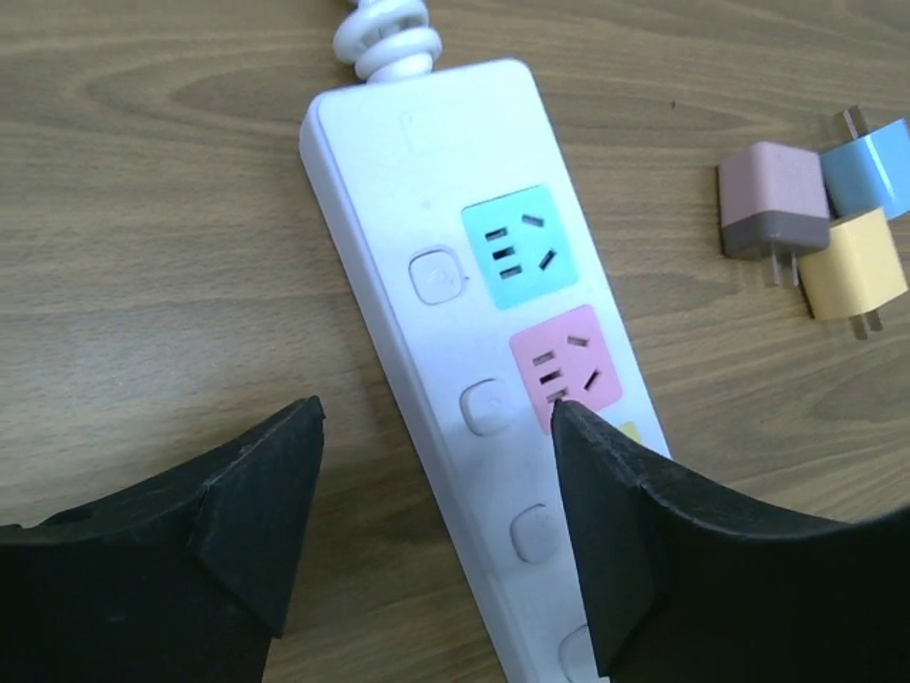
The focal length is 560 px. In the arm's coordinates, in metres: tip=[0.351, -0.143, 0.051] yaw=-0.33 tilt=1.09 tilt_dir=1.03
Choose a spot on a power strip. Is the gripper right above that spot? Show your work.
Power strip: at (437, 171)
Spot straight below the gripper: (420, 412)
Gap right in the image: about 0.003 m
Gap up in the image: about 0.072 m
Image right, in the arm's axes = (cos(yaw), sin(yaw)) = (cos(-0.33), sin(-0.33)) = (0.946, -0.324)
Image up, in the arm's axes = (-sin(yaw), cos(yaw)) = (0.324, 0.946)
Move = gap right * image right + gap up * image up = 0.003 * (0.946, -0.324) + 0.072 * (0.324, 0.946) = (0.026, 0.067) m
New position = tip + move = (0.351, -0.143) + (0.026, 0.067) = (0.377, -0.076) m
Length of the move = sqrt(0.026^2 + 0.067^2) = 0.072 m
Lined up (within 0.02 m)? 0.072 >= 0.02, so no
